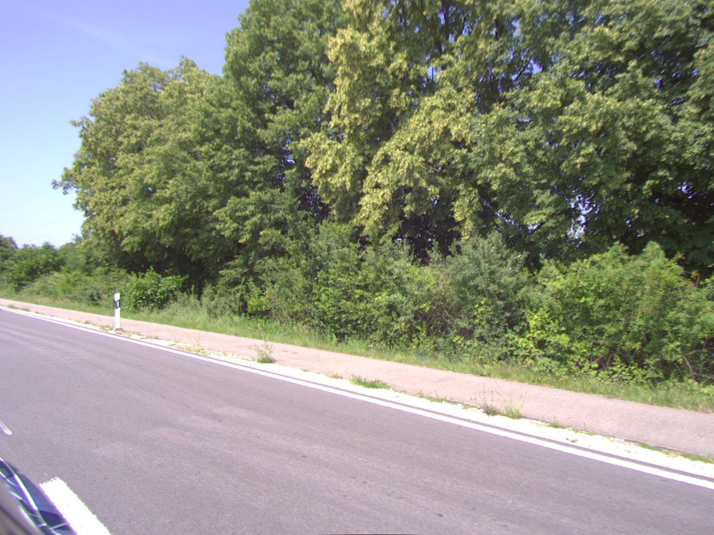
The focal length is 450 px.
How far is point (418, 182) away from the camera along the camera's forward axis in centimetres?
1227

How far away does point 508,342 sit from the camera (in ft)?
31.2

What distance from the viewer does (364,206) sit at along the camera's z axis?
1328 cm

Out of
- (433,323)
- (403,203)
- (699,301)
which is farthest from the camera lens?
(403,203)

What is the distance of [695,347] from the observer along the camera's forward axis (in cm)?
729

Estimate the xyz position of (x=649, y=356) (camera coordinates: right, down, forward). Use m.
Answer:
(5.17, 1.54, 7.67)

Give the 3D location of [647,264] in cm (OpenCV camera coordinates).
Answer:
(497, -5, 743)

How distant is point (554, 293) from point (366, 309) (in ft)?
15.5

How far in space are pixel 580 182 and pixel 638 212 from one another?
4.73ft

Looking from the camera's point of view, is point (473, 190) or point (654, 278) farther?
point (473, 190)

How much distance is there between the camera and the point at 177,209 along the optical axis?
2229cm

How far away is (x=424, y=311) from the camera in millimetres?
11072

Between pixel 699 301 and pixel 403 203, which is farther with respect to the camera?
pixel 403 203

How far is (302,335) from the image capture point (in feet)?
45.4

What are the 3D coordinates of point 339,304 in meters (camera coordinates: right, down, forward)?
(-0.47, 1.00, 12.35)

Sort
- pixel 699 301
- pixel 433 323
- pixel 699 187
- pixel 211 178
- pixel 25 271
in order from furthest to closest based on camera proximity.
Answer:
1. pixel 25 271
2. pixel 211 178
3. pixel 433 323
4. pixel 699 187
5. pixel 699 301

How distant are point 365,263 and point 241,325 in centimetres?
675

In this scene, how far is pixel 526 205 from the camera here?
1056cm

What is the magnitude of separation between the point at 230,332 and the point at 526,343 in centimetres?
968

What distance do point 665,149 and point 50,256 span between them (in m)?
50.8

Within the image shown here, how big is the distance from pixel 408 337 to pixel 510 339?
260cm

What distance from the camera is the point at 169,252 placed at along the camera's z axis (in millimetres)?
28555

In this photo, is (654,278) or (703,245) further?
(703,245)
